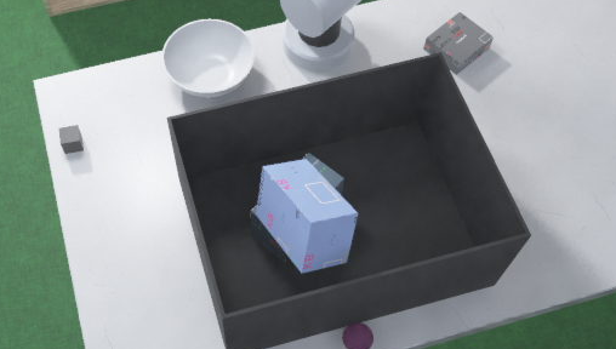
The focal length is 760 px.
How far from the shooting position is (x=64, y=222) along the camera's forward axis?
3.703ft

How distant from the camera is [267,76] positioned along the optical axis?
1283 millimetres

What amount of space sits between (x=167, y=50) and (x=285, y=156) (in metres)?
0.267

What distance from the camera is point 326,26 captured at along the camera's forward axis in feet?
3.910

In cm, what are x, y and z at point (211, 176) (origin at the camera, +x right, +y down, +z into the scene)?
(-15.0, 0.3, 117.9)

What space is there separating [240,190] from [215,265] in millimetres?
131

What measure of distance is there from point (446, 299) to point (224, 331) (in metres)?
0.346

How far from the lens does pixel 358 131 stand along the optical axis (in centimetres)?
121.5

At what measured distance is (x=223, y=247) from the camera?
3.670 ft

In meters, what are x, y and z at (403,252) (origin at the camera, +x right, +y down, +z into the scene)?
(0.140, 0.116, 1.131)

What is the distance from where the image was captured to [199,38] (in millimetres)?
1287

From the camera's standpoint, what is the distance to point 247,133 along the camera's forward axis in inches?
44.09

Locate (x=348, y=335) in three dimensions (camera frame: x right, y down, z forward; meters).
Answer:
(0.055, 0.218, 1.027)

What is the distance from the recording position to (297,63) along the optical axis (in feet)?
4.225

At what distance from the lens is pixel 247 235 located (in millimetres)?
1131
